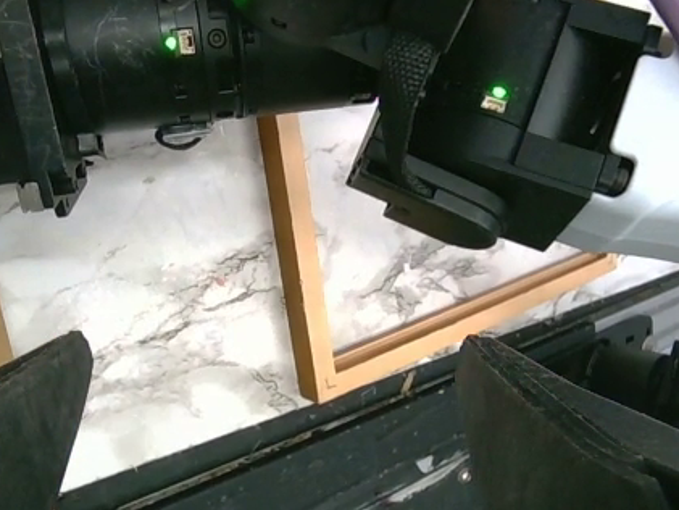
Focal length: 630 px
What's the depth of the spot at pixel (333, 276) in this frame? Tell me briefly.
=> The distance between the lens and the spot at pixel (333, 276) is 402 mm.
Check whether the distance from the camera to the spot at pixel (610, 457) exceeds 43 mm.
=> Yes
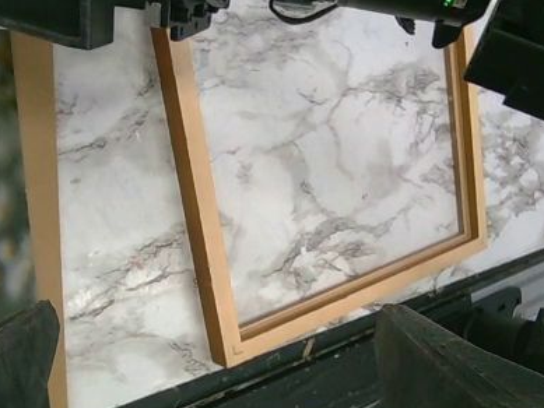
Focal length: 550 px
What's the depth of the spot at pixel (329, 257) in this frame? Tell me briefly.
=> The distance between the lens and the spot at pixel (329, 257) is 464 mm.
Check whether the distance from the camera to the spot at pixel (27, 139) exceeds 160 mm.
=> Yes
